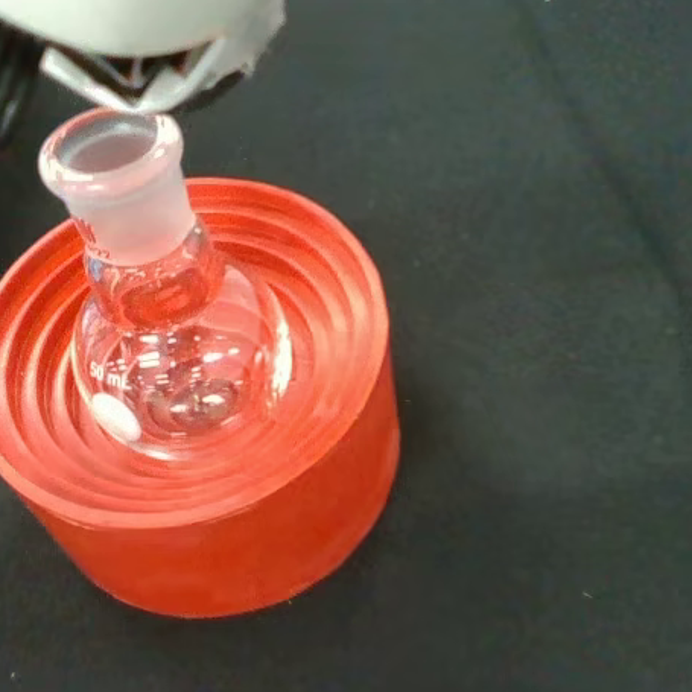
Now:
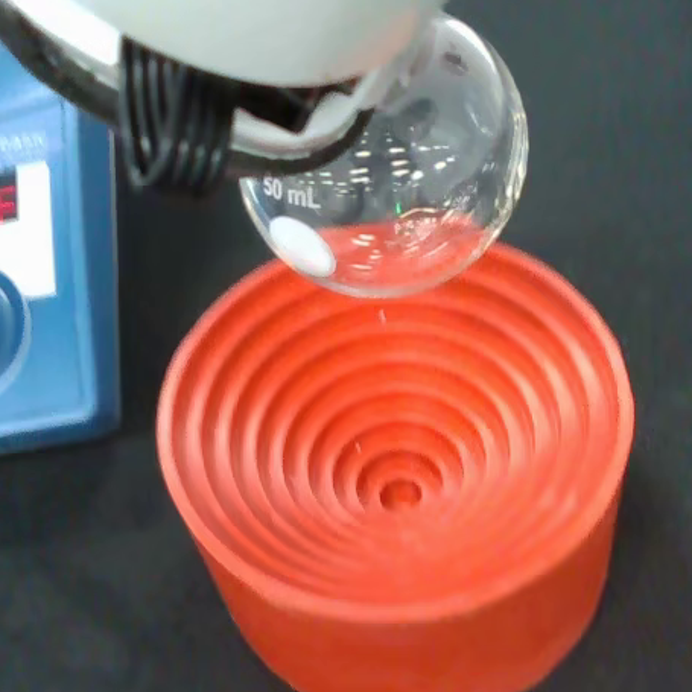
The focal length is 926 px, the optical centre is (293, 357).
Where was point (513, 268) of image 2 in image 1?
[285, 203]
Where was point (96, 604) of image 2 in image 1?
out of view
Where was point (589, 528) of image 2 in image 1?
[344, 429]
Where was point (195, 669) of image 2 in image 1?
[28, 594]
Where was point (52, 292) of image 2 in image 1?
out of view
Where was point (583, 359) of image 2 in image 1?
[349, 280]
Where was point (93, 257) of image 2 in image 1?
out of view
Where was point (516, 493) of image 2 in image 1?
[296, 406]
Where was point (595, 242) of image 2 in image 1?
[393, 176]
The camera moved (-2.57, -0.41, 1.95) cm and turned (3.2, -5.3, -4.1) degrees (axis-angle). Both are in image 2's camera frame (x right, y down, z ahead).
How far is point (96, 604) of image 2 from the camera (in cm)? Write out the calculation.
In image 1: out of view, so can't triangulate
Estimated depth: about 22.5 cm
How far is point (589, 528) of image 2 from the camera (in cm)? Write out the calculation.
In image 1: (344, 429)
Lens distortion: small
Corrected for the turn = (344, 429) rotated by (-3.2, 5.3, 4.1) degrees = (424, 489)
Parallax in x = 424 - 589 = -165 px
Pixels from centre = 424 - 293 = 131 px
Depth = (focal length * move right - pixels from centre * move ahead) / parallax = (926 * (-2.57) - 131 * 1.95) / (-165) = (-2379.82 - 255.45) / (-165) = -2635.27 / (-165) = 16.0 cm
